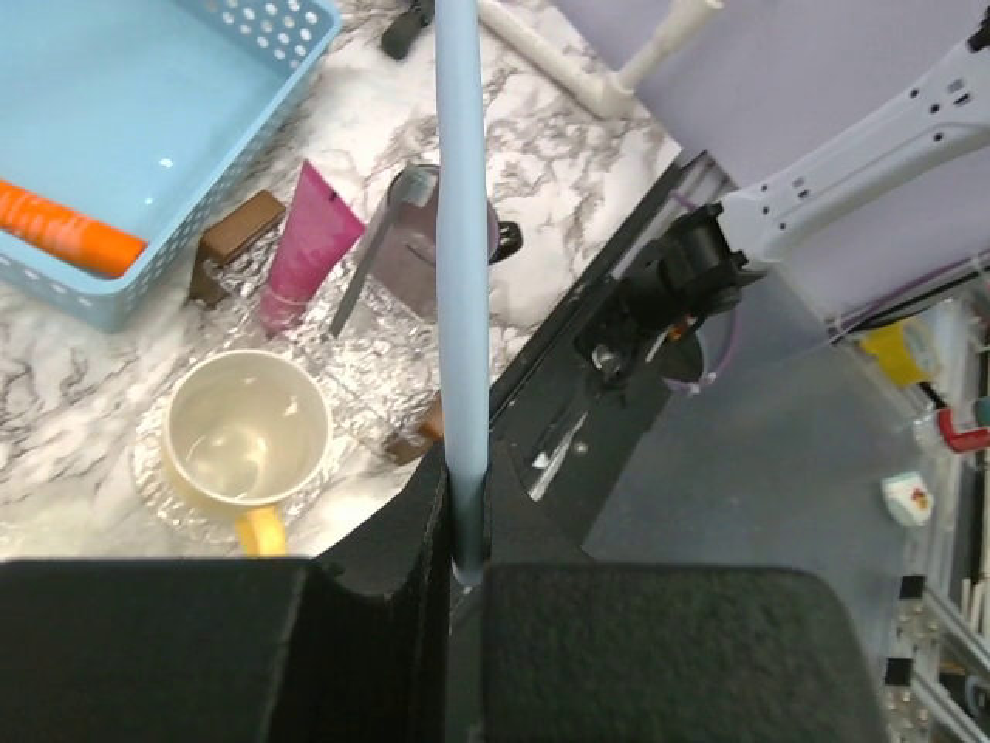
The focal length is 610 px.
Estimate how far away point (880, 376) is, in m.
0.853
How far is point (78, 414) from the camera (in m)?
0.357
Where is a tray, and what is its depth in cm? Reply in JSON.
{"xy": [143, 107], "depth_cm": 43.8}
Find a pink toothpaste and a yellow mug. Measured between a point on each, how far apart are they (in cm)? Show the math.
Pink toothpaste: at (325, 228), depth ≈ 32.1 cm
Yellow mug: at (245, 437), depth ≈ 39.6 cm
Offset across the image ≈ 14.0 cm
Depth offset = 39.6 - 32.1 = 7.5 cm
Straight-line distance = sqrt(offset across the image^2 + depth offset^2) = sqrt(14.0^2 + 7.5^2) = 15.9 cm
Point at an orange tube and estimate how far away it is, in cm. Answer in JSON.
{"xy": [87, 243], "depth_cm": 36.4}
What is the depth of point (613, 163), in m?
0.711
